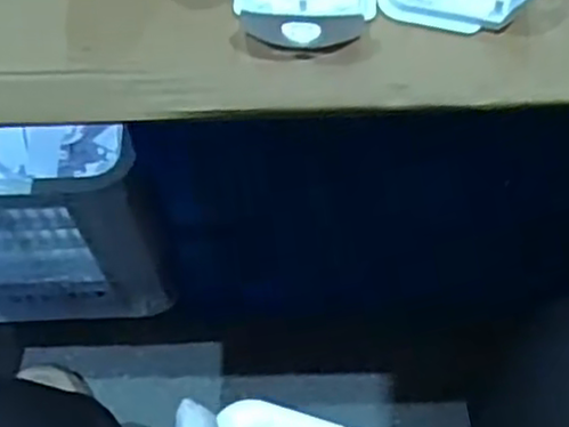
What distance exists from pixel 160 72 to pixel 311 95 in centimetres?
9.4

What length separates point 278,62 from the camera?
47.9cm

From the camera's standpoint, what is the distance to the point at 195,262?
0.844 metres

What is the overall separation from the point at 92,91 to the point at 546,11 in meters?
0.287

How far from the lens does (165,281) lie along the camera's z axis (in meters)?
0.880

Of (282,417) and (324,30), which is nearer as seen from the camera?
(282,417)

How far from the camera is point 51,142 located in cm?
86.4

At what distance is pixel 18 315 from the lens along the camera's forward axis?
37.33 inches

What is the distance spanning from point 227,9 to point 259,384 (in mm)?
525

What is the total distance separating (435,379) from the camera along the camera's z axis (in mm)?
873

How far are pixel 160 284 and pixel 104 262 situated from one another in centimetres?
8.0

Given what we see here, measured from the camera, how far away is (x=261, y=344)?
0.901 meters

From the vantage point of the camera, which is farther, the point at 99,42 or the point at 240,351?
the point at 240,351

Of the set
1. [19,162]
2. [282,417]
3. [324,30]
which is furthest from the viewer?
[19,162]

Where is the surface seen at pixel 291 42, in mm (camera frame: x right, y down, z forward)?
(4, -102, 470)

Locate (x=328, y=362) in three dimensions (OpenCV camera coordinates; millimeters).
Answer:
(51, 170, 900)

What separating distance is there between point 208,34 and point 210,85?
0.034 meters

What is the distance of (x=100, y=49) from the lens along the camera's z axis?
1.601 ft

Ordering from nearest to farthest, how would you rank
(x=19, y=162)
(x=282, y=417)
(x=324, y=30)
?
(x=282, y=417), (x=324, y=30), (x=19, y=162)

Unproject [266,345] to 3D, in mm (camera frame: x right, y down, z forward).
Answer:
(-21, 151, 902)

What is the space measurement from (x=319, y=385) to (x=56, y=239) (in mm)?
342

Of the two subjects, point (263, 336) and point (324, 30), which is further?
point (263, 336)

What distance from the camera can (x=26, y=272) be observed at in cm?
81.8
